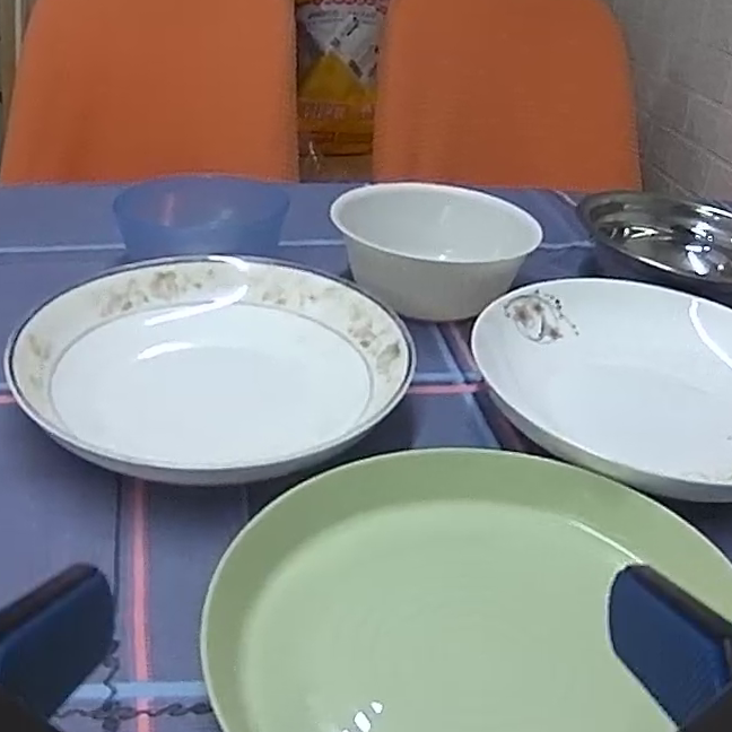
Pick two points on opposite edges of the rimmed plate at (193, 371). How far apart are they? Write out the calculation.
Real size ≈ 17.0 cm
Opposite edges: (6, 371), (412, 371)
Apparent size = 412 − 6 = 406 px
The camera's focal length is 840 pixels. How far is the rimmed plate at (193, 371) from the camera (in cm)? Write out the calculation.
Depth = focal length × real size ÷ apparent size = 840 × 17.0 ÷ 406 = 35.2 cm
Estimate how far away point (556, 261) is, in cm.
53.9
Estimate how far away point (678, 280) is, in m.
0.441
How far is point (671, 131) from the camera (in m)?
1.255
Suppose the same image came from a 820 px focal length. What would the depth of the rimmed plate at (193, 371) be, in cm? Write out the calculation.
Depth = focal length × real size ÷ apparent size = 820 × 17.0 ÷ 406 = 34.3 cm
